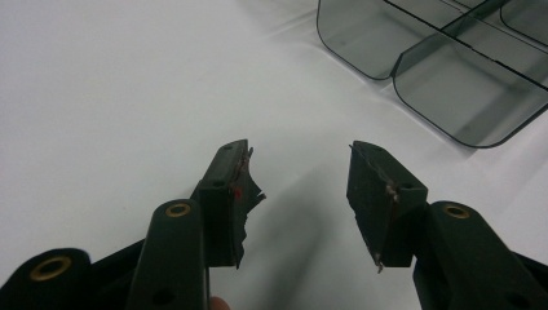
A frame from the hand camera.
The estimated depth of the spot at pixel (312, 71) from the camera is 17.2 centimetres.
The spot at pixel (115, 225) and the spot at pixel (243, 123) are 7.6 centimetres apart.
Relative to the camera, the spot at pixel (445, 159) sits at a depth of 13.9 centimetres.
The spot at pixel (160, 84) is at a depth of 16.4 centimetres.
